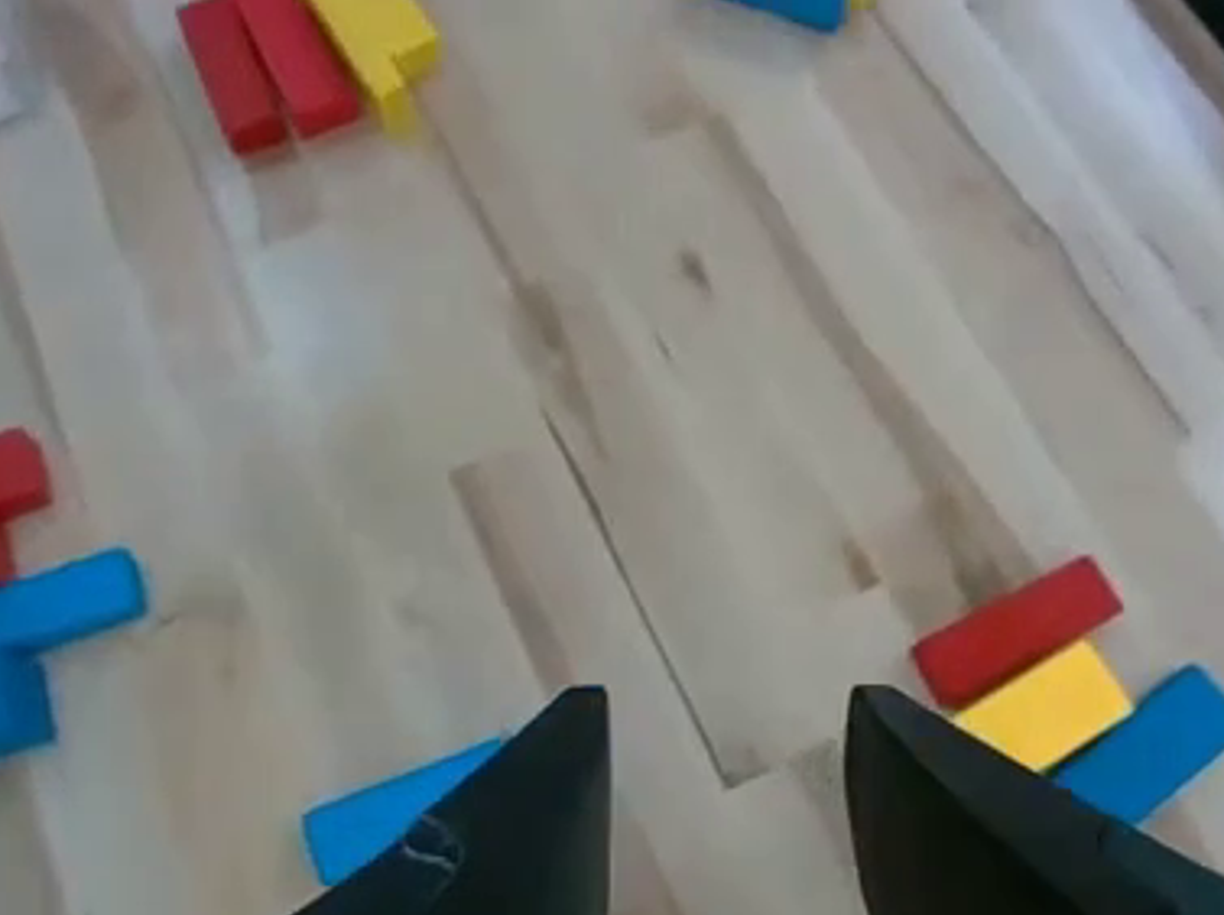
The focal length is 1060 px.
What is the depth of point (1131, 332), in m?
0.437
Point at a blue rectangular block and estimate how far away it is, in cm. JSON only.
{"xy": [76, 598], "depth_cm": 37.8}
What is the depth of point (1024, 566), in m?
0.404
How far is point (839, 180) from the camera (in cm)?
46.0
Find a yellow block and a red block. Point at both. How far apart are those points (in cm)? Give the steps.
Yellow block: pixel (1063, 702), depth ≈ 35.7 cm
Red block: pixel (1050, 614), depth ≈ 38.4 cm
Difference across the image ≈ 2.9 cm
Depth difference = 38.4 − 35.7 = 2.7 cm
Distance = √(difference across the image² + depth difference²) = √(2.9² + 2.7²) = 4.0 cm
